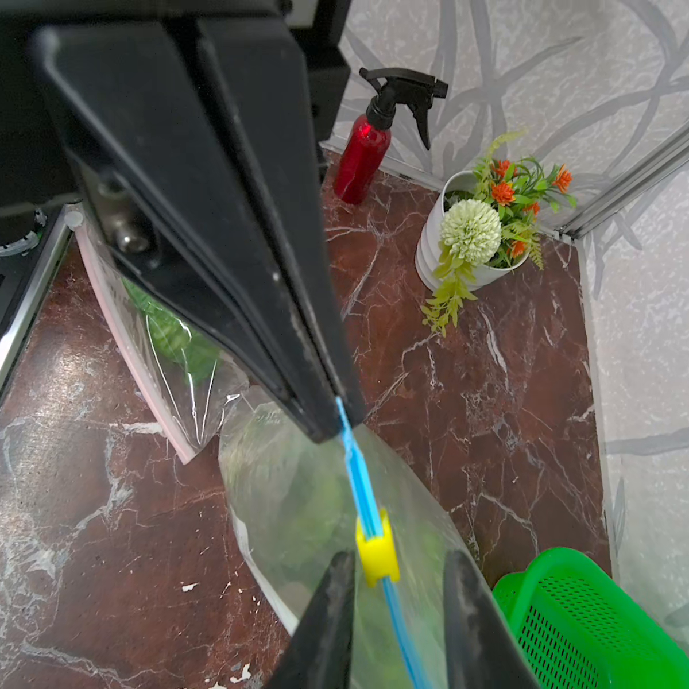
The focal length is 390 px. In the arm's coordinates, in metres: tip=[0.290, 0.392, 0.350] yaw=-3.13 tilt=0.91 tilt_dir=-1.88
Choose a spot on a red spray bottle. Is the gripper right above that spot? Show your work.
Red spray bottle: pixel (411, 89)
Spot straight below the gripper: (267, 527)
Error right in the image ~ 0.076 m
Error up in the image ~ 0.395 m
Image right, in the arm's axes = (cos(yaw), sin(yaw)) = (cos(-3.13), sin(-3.13)) = (-1.000, -0.012)
Image up, in the arm's axes = (-sin(yaw), cos(yaw)) = (0.012, -1.000)
Move = error right * image right + error up * image up = 0.076 * (-1.000, -0.012) + 0.395 * (0.012, -1.000) = (-0.071, -0.396) m
Target = tip + move = (0.290, 0.392) + (-0.071, -0.396) = (0.219, -0.004) m
Distance to move = sqrt((-0.071)**2 + (-0.396)**2) = 0.402 m
Lined up (within 0.02 m)? 0.402 >= 0.02, so no
